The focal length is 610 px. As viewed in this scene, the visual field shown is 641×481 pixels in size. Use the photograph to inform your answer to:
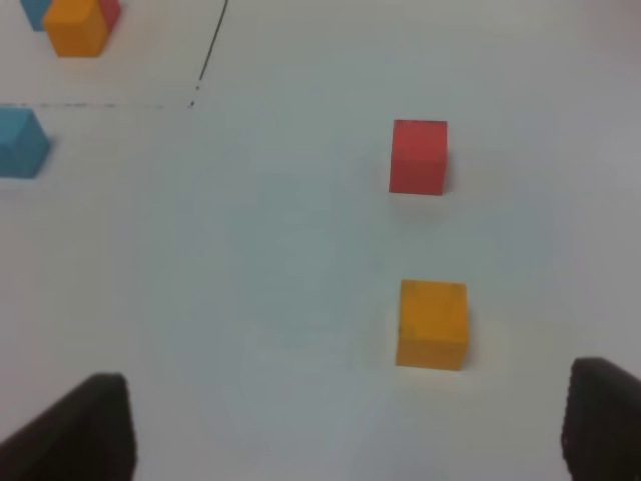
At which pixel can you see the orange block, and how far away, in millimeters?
(431,323), 357 millimeters

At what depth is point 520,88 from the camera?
547mm

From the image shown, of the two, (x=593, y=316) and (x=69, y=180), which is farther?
(x=69, y=180)

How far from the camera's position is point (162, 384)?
370 millimetres

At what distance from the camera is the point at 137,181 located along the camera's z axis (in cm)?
47.8

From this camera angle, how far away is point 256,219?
451 mm

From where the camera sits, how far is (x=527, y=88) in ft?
1.79

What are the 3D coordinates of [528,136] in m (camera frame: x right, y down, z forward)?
(0.170, -0.086, 0.507)

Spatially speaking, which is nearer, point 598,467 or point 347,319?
point 598,467

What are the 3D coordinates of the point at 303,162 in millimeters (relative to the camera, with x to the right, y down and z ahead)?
(-15, -63, 489)

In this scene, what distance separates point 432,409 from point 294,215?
173 millimetres

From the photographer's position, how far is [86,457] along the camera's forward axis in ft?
0.33

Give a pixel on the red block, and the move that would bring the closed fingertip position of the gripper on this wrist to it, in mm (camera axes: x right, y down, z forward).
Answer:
(418, 156), offset (66, -91, 319)

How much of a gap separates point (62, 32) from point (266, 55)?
0.608 ft

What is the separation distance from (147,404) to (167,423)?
1.8 cm

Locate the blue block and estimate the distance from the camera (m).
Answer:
(20,143), 0.472 m

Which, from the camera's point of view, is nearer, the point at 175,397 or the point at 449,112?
the point at 175,397

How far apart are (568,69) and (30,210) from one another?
47.4cm

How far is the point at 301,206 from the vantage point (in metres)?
0.46

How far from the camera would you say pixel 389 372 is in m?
0.38
